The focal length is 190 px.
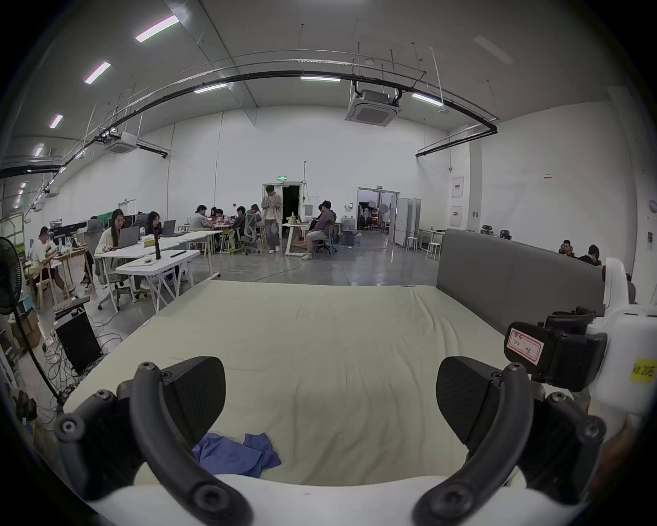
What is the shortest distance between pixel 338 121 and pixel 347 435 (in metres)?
8.399

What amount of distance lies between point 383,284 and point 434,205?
474.3 centimetres

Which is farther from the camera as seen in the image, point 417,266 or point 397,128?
point 397,128

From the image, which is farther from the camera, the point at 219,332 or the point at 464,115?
the point at 464,115

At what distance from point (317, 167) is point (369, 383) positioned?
24.136 ft

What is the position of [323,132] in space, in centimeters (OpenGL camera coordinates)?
(-19.5, 501.6, -634.6)

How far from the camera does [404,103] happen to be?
4.950m

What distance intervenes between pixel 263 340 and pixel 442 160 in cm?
731.7

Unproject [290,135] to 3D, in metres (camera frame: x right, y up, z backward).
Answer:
(-1.457, 4.858, -6.228)

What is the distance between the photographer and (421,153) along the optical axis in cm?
563.8

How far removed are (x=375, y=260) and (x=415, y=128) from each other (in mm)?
5440

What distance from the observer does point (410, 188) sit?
6255mm

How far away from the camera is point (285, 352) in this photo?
704mm

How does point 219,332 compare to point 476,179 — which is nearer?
point 219,332

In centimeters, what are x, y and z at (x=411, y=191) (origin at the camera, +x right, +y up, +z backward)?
(293.8, 257.5, -627.8)

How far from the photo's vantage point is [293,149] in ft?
21.013

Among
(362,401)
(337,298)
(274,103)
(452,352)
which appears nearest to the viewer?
(362,401)

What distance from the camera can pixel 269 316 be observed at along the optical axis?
0.967 m

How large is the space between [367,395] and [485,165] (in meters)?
7.319

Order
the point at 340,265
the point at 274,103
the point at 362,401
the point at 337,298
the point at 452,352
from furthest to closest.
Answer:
the point at 274,103
the point at 340,265
the point at 337,298
the point at 452,352
the point at 362,401

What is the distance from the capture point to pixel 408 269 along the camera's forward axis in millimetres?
3825

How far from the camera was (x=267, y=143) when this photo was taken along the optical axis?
6190 mm

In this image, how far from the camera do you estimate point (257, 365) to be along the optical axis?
0.619 meters
